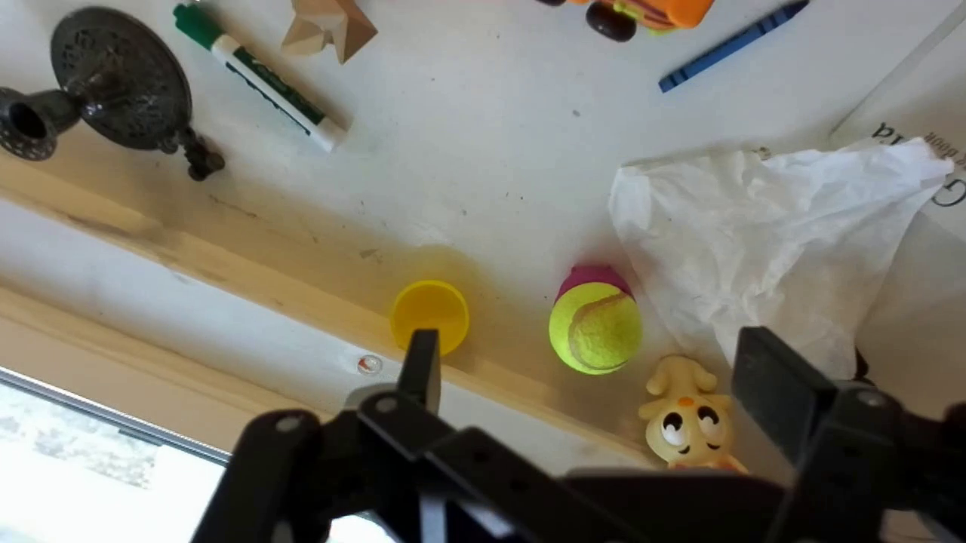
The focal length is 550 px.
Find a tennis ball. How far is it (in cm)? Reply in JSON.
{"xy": [595, 315], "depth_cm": 35.5}
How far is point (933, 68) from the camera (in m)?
0.308
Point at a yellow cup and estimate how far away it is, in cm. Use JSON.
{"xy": [431, 302], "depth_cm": 42.8}
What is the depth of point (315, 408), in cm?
43.5
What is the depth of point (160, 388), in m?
0.410
